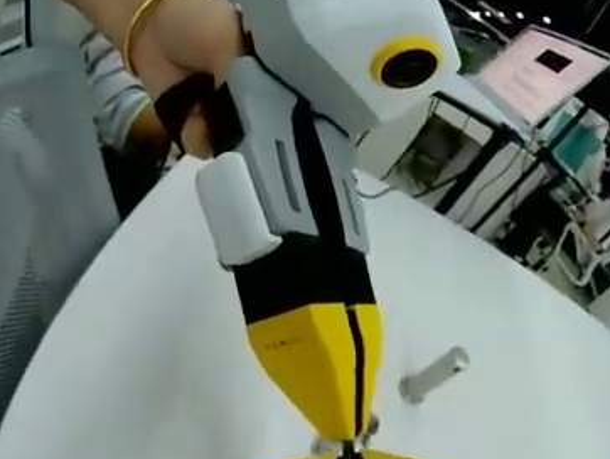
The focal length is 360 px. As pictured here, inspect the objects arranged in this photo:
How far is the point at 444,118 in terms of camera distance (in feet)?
5.869

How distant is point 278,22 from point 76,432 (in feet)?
0.734

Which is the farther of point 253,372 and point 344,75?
point 253,372

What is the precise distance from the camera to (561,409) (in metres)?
0.331

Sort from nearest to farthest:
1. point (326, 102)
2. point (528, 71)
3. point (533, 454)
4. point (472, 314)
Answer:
point (326, 102) → point (533, 454) → point (472, 314) → point (528, 71)

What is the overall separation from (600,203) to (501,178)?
65.9cm

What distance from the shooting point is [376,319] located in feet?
0.433

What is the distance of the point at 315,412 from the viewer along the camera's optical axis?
0.326 ft

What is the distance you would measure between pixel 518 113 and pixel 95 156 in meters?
0.631

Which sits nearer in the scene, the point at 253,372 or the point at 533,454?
the point at 253,372

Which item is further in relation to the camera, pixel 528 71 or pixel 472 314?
pixel 528 71

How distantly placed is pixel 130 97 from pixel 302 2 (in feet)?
1.402

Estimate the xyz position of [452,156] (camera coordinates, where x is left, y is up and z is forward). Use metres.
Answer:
(-0.969, 0.524, 2.229)

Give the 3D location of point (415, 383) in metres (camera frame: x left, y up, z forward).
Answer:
(-0.088, -0.122, 0.257)

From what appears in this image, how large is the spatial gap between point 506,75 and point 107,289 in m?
0.790

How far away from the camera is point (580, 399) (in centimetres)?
36.4

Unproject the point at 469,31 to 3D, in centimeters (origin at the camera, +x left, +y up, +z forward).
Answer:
(-229.0, 308.0, 432.5)

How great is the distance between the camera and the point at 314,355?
95 millimetres

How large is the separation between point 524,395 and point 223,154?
1.350 feet

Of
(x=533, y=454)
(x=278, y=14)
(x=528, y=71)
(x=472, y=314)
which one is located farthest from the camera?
(x=528, y=71)

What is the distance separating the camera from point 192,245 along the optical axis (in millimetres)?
293

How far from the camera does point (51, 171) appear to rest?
0.203 meters

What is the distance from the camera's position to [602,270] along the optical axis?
2634 millimetres
